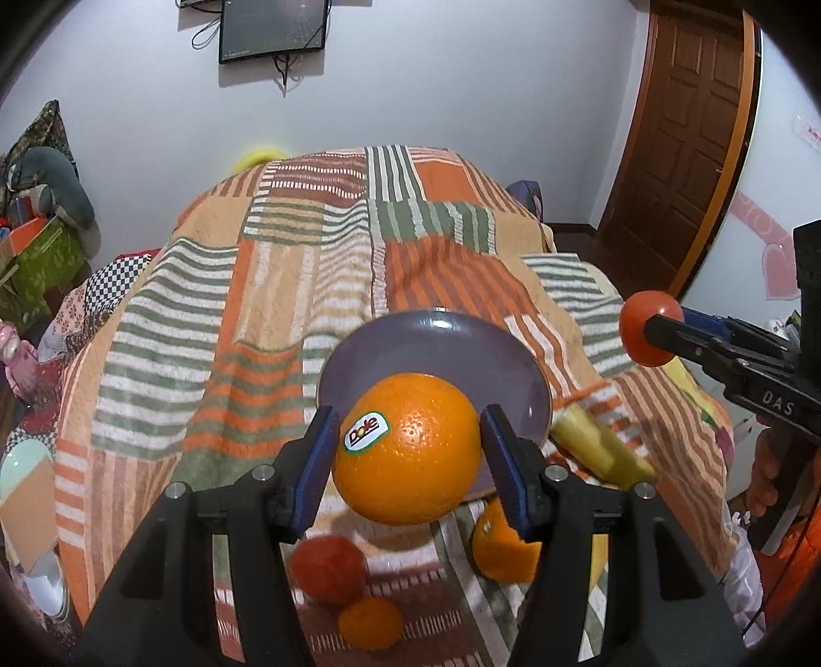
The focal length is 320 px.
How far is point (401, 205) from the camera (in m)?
0.49
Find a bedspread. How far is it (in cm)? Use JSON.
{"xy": [195, 383], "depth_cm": 24.6}
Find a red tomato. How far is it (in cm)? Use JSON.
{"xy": [645, 304], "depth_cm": 15.2}
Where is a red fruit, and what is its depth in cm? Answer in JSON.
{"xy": [329, 568], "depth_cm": 13.1}
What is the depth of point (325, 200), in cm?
47.0
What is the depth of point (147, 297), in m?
0.25
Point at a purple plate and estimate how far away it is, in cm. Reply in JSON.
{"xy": [466, 350], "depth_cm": 29.3}
